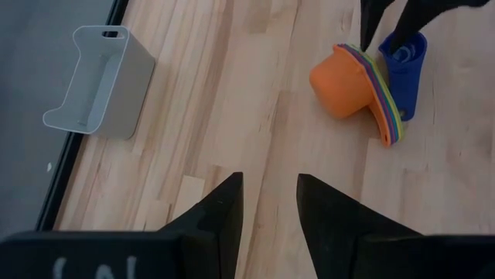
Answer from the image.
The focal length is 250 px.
[INFO] Image-frame vertical shift to point the jaws at the blue cup at 403,70: Up.
[INFO] gripper lateral delta to the blue cup at 403,70: Right: 7.8 inches.
[INFO] the blue cup at 403,70 offset from the gripper tips along pointing direction: 10.0 inches.
